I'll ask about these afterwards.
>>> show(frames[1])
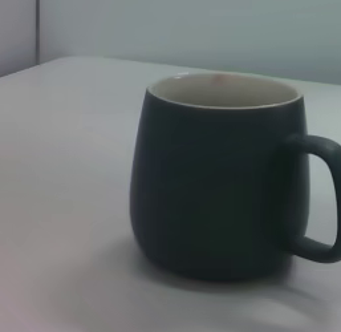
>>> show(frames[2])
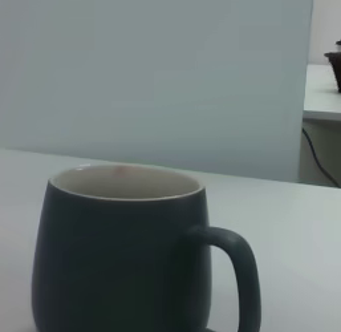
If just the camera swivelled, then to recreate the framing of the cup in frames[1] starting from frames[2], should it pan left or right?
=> left
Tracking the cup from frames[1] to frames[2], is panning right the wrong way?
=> yes
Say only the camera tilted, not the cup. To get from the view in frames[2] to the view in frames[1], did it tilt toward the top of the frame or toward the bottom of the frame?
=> toward the bottom of the frame
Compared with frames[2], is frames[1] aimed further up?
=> no
